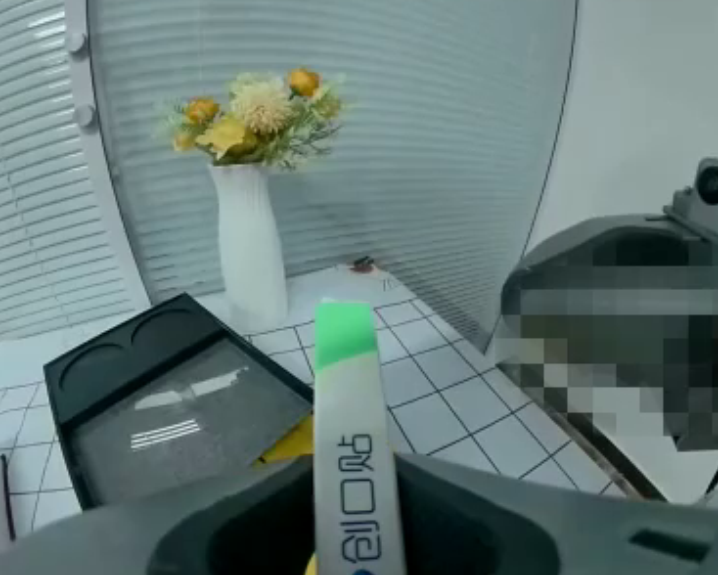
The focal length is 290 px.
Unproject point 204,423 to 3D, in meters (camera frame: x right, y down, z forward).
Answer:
(-0.136, 0.119, 0.223)

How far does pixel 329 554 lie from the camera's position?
0.059m

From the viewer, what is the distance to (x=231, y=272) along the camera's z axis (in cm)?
38.3

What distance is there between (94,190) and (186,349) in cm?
31.7

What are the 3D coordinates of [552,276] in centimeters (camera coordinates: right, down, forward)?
(7.0, -0.5, 9.7)

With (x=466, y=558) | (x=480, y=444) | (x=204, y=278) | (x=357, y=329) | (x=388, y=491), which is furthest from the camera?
(x=204, y=278)

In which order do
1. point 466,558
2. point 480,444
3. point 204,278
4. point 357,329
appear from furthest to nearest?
point 204,278, point 480,444, point 357,329, point 466,558

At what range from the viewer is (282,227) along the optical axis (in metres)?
0.554

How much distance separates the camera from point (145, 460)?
0.604ft

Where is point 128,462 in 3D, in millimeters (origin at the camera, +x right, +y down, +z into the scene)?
(-191, 143, 179)

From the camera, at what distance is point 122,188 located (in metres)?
0.382

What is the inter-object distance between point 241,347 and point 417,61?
1.942 ft

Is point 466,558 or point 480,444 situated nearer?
point 466,558

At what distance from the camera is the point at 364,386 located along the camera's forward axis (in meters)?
0.093

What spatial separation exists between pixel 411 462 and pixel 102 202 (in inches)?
20.94

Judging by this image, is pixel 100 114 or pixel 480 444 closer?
pixel 480 444

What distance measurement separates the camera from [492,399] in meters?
0.340

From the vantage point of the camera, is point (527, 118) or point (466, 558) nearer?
point (466, 558)

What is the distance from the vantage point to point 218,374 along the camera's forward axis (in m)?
0.272

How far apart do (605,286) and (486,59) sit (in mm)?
717

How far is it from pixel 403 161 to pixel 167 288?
1.764 feet

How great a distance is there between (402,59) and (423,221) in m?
0.355

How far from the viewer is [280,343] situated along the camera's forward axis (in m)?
0.409
